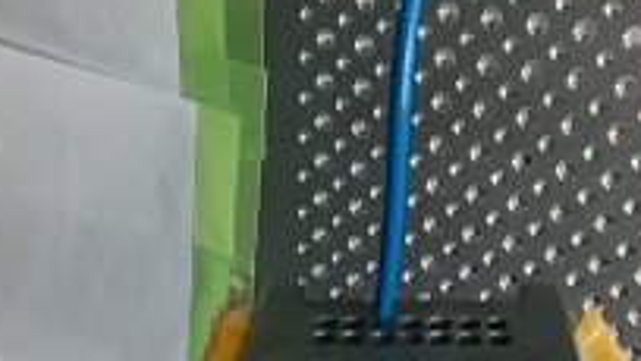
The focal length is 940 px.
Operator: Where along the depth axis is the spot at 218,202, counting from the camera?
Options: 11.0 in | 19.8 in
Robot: 19.8 in
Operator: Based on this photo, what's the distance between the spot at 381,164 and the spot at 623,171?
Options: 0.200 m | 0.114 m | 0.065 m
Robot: 0.114 m
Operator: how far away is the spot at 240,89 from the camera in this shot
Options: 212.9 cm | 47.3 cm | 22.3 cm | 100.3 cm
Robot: 47.3 cm
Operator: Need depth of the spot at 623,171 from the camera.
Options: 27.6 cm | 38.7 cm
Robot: 38.7 cm
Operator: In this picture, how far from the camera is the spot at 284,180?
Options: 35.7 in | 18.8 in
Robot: 18.8 in
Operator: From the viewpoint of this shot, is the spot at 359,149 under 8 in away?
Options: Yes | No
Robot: No
